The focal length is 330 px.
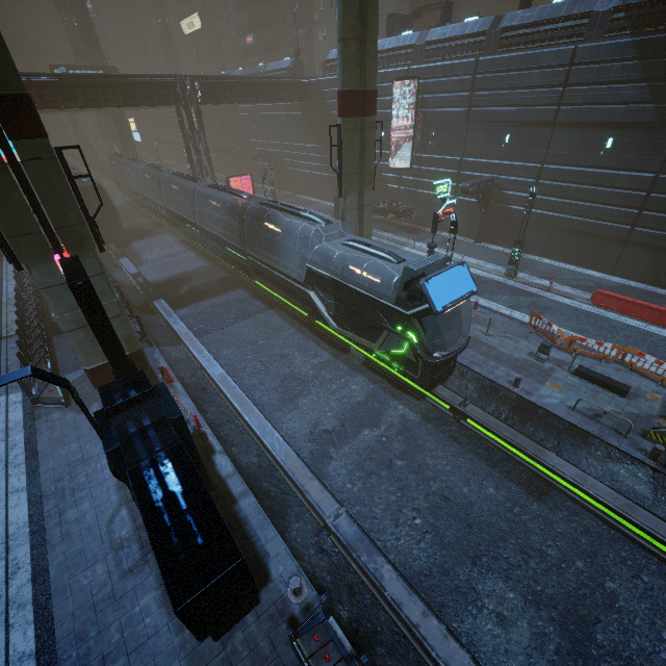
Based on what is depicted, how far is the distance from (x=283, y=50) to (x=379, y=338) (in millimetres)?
61182

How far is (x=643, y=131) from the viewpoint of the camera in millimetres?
17969

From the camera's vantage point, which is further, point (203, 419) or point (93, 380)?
point (93, 380)

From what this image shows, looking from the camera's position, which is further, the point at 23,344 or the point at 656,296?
the point at 656,296

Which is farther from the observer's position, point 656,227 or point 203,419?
point 656,227

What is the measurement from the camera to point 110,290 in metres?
12.8

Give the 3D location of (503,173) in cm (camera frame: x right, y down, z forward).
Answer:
(1223, -1148, 2394)

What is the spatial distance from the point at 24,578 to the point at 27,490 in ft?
9.60

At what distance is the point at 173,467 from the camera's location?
6.65m

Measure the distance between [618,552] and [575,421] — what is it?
3.95 metres

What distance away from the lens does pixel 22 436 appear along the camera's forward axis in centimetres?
1223

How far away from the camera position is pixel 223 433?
1280 centimetres

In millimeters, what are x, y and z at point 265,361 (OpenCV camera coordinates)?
(-3445, 1469, 17094)

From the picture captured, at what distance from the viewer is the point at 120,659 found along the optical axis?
23.4ft

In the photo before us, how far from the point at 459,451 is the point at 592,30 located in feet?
77.5

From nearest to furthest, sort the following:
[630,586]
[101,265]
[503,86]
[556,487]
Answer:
[630,586]
[556,487]
[101,265]
[503,86]

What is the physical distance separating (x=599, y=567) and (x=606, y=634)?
1.58 m

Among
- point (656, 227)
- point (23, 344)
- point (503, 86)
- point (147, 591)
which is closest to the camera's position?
point (147, 591)

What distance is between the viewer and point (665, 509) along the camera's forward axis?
10047mm

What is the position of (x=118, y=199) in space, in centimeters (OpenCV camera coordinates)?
(-3281, -2042, 5084)

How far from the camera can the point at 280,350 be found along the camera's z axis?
17.8 metres

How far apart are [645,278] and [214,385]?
25.6 metres

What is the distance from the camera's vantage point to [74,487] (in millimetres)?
10484
